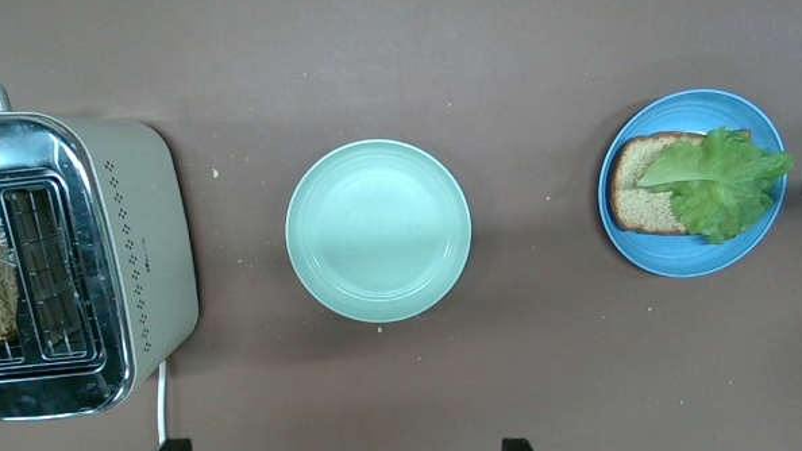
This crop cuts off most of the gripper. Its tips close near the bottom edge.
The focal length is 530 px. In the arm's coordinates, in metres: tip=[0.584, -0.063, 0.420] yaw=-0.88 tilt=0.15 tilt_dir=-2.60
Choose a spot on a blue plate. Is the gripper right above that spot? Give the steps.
Blue plate: at (380, 219)
Where the gripper would land: (381, 218)
Offset right in the image ~ -0.001 m
Offset up in the image ~ -0.002 m
Image right, in the arm's axes = (cos(yaw), sin(yaw)) = (cos(-0.88), sin(-0.88)) = (0.637, -0.771)
Image up, in the arm's axes = (-sin(yaw), cos(yaw)) = (0.771, 0.637)
Move = offset right * image right + offset up * image up = -0.001 * (0.637, -0.771) + (-0.002) * (0.771, 0.637) = (-0.002, -0.001) m
New position = tip + move = (0.584, -0.063) + (-0.002, -0.001) = (0.582, -0.064) m
Distance to move = sqrt((-0.002)**2 + (-0.001)**2) = 0.002 m
Lined up (within 0.02 m)? 0.002 < 0.02, so yes
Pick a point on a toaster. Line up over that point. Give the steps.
Toaster: at (78, 192)
Where the gripper would land: (381, 218)
Offset right in the image ~ -0.227 m
Offset up in the image ~ 0.054 m
Image right, in the arm's axes = (cos(yaw), sin(yaw)) = (cos(-0.88), sin(-0.88)) = (0.637, -0.771)
Image up, in the arm's axes = (-sin(yaw), cos(yaw)) = (0.771, 0.637)
Move = offset right * image right + offset up * image up = -0.227 * (0.637, -0.771) + 0.054 * (0.771, 0.637) = (-0.103, 0.209) m
New position = tip + move = (0.584, -0.063) + (-0.103, 0.209) = (0.481, 0.146) m
Distance to move = sqrt((-0.103)**2 + 0.209**2) = 0.233 m
Lined up before the move (within 0.02 m)? 0.233 >= 0.02, so no
